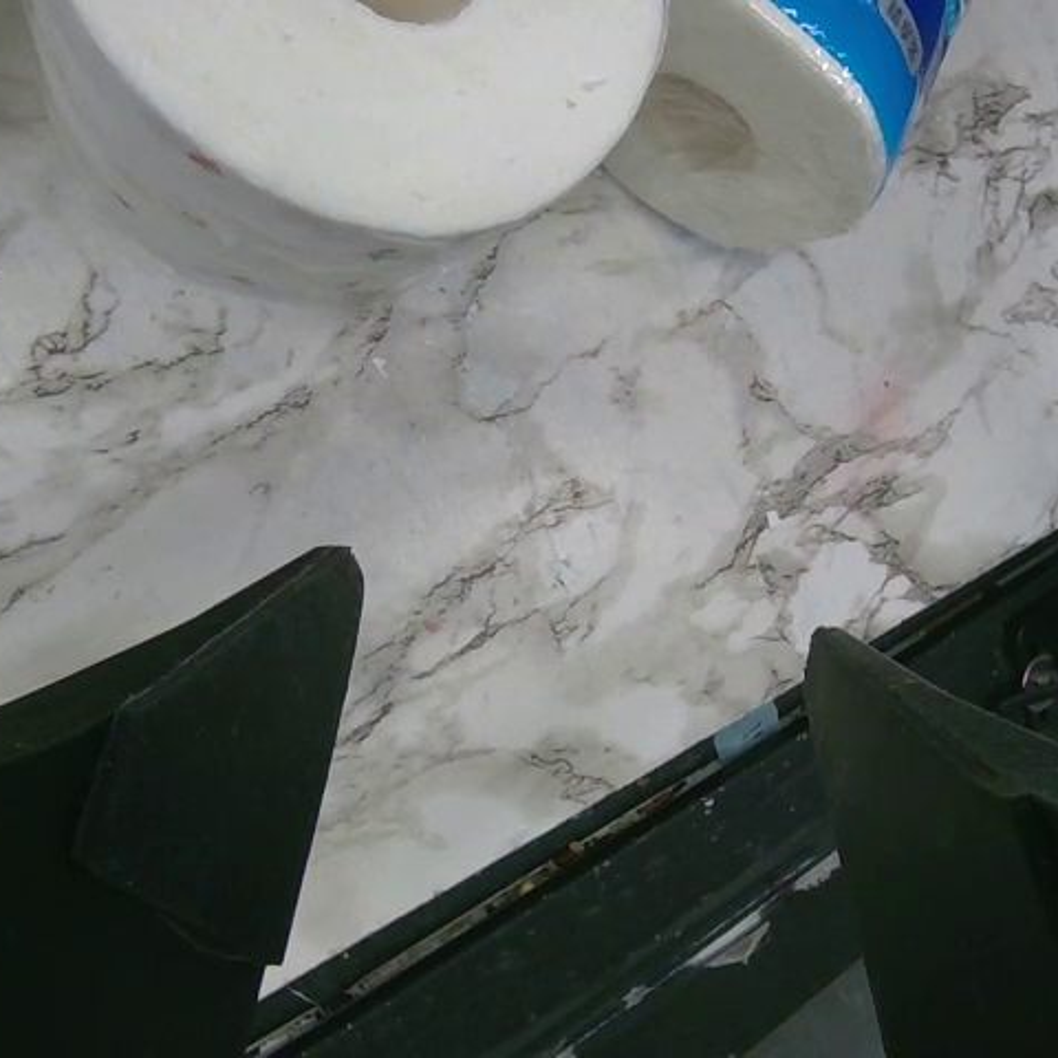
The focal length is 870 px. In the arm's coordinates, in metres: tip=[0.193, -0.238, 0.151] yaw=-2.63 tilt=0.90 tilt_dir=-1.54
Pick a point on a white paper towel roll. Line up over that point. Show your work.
White paper towel roll: pixel (309, 148)
Spot straight below the gripper: (364, 560)
Error right in the image ≈ -0.036 m
Error up in the image ≈ 0.083 m
Image right, in the arm's axes = (cos(yaw), sin(yaw)) = (cos(-2.63), sin(-2.63)) = (-0.872, -0.490)
Image up, in the arm's axes = (-sin(yaw), cos(yaw)) = (0.490, -0.872)
Move = error right × image right + error up × image up = -0.036 × (-0.872, -0.490) + 0.083 × (0.490, -0.872) = (0.072, -0.055) m
Goal = tip + move = (0.193, -0.238) + (0.072, -0.055) = (0.265, -0.293) m
Length of the move = √(0.072² + (-0.055)²) = 0.091 m
Lined up before the move (within 0.02 m)? 0.091 ≥ 0.02, so no
